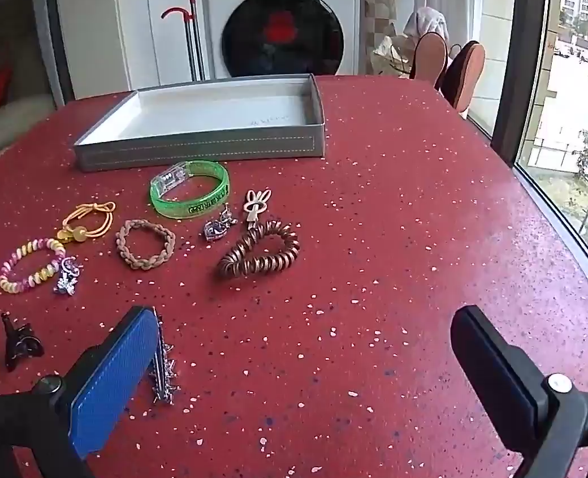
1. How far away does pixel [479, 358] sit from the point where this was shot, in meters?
approx. 0.086 m
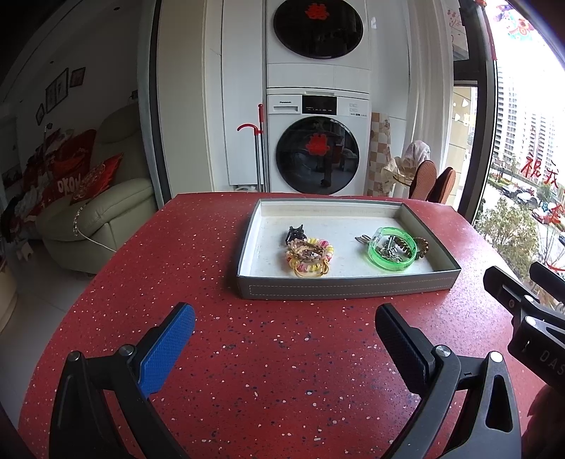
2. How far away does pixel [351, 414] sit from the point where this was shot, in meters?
approx. 0.131 m
